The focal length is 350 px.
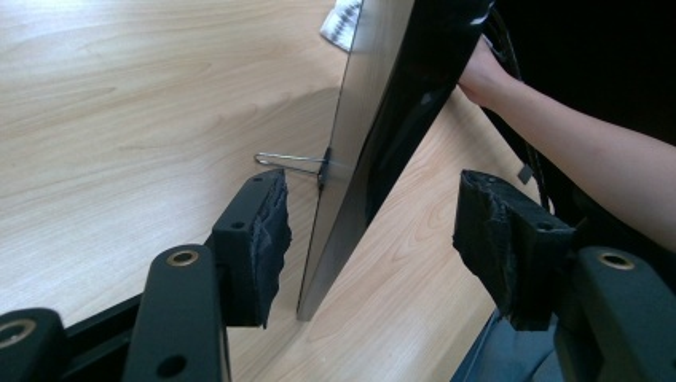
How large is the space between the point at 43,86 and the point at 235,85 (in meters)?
0.162

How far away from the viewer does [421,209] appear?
428mm

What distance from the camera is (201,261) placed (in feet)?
0.219

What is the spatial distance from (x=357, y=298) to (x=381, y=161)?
0.276 metres

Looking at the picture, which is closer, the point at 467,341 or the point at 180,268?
the point at 180,268

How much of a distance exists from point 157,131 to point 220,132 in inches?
2.23

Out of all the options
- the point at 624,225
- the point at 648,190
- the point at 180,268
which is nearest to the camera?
the point at 180,268

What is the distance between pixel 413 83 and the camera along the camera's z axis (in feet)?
0.231

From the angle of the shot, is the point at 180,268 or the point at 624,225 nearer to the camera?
the point at 180,268

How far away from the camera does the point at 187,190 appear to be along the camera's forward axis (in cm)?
30.3

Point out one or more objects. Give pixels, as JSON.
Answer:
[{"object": "wire stand", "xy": [290, 163]}]

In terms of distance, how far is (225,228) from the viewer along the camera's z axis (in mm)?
72

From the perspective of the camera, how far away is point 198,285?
60 millimetres

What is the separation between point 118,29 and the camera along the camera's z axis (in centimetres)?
33.4

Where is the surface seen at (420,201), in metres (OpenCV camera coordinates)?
(0.103, 0.013, 0.432)

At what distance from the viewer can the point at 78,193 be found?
26.3 cm

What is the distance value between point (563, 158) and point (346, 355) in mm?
324

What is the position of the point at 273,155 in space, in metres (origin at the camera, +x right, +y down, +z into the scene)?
(-0.066, -0.037, 0.358)
